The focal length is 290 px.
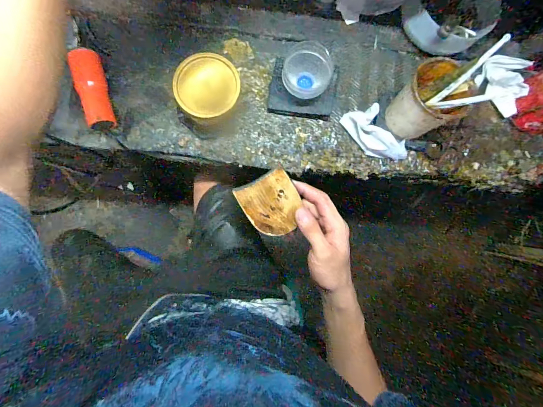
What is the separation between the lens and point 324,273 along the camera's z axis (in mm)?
368

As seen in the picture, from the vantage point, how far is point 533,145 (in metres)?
0.54

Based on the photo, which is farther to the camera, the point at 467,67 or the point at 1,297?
the point at 467,67

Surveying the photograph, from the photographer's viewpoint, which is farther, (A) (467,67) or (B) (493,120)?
(B) (493,120)

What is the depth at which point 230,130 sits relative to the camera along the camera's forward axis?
0.50 m

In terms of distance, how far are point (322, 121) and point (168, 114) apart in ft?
0.89

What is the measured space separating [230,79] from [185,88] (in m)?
0.07

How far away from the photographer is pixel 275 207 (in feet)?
1.28

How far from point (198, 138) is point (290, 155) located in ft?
0.53

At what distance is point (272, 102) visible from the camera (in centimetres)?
52.2

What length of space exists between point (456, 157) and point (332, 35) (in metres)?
0.32

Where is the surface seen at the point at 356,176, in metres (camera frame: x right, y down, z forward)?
(0.154, -0.049, 0.523)

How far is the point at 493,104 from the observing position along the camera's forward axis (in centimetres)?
54.5

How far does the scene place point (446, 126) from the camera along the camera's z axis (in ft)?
1.70

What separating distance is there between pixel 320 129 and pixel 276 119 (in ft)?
0.27

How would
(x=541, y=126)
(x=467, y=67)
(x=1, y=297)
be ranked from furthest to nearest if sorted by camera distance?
(x=541, y=126), (x=467, y=67), (x=1, y=297)

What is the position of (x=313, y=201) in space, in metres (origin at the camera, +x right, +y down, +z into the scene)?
(0.056, -0.003, 0.390)

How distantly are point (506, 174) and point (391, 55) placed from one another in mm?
301

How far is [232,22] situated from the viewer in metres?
0.52

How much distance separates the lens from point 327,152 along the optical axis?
0.52 meters

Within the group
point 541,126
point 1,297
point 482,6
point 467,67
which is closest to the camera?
point 1,297

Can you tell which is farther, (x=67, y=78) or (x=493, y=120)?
(x=493, y=120)

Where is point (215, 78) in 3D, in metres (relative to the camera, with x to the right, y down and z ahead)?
(-0.082, -0.182, 0.424)
